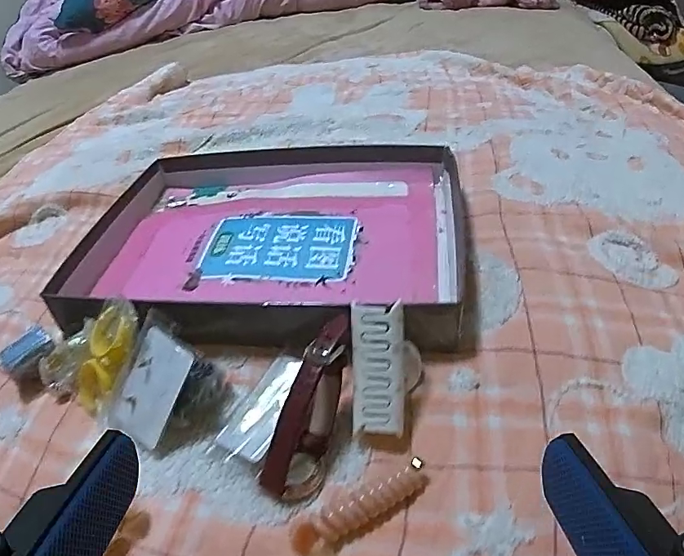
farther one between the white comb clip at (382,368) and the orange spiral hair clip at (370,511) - the white comb clip
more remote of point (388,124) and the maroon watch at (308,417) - point (388,124)
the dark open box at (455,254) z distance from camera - 343 mm
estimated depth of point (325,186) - 479 mm
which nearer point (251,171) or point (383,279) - point (383,279)
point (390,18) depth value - 1232 mm
